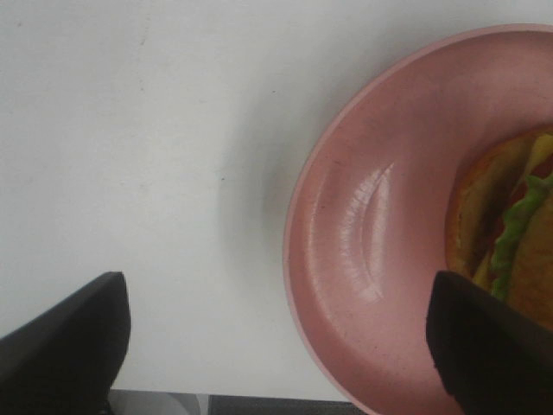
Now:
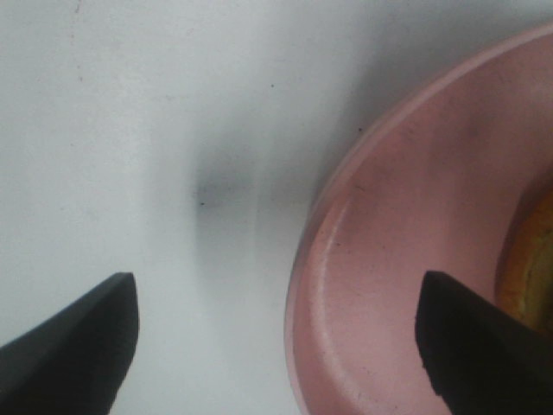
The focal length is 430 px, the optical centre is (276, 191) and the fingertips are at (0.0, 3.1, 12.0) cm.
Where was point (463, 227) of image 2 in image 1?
[418, 187]
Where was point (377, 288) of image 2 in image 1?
[353, 242]
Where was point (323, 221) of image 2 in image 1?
[311, 187]
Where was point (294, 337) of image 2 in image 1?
[291, 281]
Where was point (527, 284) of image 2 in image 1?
[459, 224]
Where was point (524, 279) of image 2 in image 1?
[457, 221]
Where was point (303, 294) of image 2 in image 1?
[297, 244]
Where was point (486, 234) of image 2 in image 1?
[436, 192]
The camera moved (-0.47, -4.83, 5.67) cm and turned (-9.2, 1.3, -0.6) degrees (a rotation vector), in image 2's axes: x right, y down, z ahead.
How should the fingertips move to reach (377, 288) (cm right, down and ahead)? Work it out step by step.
In image 1: (353, 242)
Lens distortion: small
Without the rotation = (353, 242) rotated by (9.2, -1.3, 0.6) degrees = (342, 173)
Shift in y = 173 - 288 = -115 px
Pixels from centre = 173 - 191 = -18 px
Depth = (focal length * move down - pixels from centre * move ahead) / shift = (430 * (-4.83) - (-18) * 5.67) / (-115) = (-2076.9 - (-102.06)) / (-115) = -1974.84 / (-115) = 17.2 cm
Right of the camera = (x - centre x) * depth / focal length = (377 - 276) * 17.2 / 430 = 4.0 cm
Down from the camera = (y - centre y) * depth / focal length = (288 - 191) * 17.2 / 430 = 3.9 cm
Offset = (right, down, depth) - fingertips = (4.0, 3.9, 17.2) - (0.0, 3.1, 12.0) = (4.0, 0.8, 5.2) cm
Between the fingers? no
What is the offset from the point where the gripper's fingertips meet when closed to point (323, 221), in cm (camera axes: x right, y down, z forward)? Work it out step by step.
In image 1: (311, 187)
Lens distortion: small
Without the rotation = (311, 187) rotated by (9.2, -1.3, 0.6) degrees = (302, 118)
Shift in y = 118 - 221 = -103 px
Pixels from centre = 118 - 191 = -73 px
Depth = (focal length * move down - pixels from centre * move ahead) / shift = (430 * (-4.83) - (-73) * 5.67) / (-103) = (-2076.9 - (-413.91)) / (-103) = -1662.99 / (-103) = 16.1 cm
Right of the camera = (x - centre x) * depth / focal length = (323 - 276) * 16.1 / 430 = 1.8 cm
Down from the camera = (y - centre y) * depth / focal length = (221 - 191) * 16.1 / 430 = 1.1 cm
Offset = (right, down, depth) - fingertips = (1.8, 1.1, 16.1) - (0.0, 3.1, 12.0) = (1.8, -2.0, 4.1) cm
Between the fingers? no
